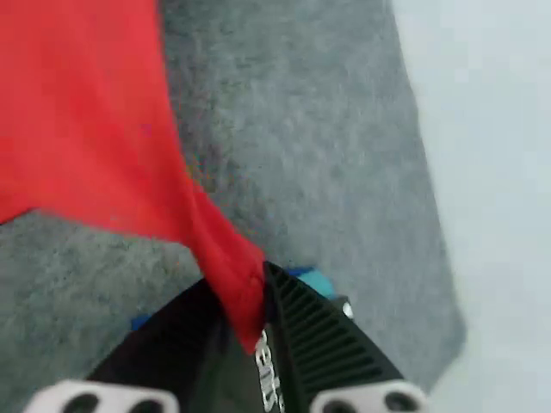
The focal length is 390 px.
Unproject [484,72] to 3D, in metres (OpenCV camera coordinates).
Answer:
(0.212, -0.142, 0.413)

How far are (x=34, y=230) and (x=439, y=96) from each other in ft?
1.373

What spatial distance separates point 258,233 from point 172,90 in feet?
0.438

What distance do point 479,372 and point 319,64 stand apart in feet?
1.769

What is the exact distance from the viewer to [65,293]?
24.5 cm

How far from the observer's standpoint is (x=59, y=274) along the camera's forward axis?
0.794 ft

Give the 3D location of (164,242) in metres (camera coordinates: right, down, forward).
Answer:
(-0.087, 0.026, 0.282)

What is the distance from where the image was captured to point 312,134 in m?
0.361

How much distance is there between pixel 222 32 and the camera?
291 mm

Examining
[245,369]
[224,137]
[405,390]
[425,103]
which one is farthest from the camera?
[425,103]

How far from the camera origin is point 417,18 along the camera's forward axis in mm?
430

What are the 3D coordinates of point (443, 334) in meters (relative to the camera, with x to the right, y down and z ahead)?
(0.236, 0.189, 0.577)

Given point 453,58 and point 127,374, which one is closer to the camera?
point 127,374

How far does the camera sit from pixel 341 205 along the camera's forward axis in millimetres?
398

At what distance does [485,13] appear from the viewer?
396 mm

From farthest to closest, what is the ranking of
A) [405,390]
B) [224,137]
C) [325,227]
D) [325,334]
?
[325,227] > [224,137] > [325,334] > [405,390]

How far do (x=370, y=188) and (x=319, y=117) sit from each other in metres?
0.108

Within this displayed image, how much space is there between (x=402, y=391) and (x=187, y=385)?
0.044m

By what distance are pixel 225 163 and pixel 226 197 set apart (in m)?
0.027

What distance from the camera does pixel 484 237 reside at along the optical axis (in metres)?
0.497

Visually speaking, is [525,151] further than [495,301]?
No

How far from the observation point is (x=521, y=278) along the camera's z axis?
490 mm

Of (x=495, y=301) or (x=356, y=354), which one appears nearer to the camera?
(x=356, y=354)
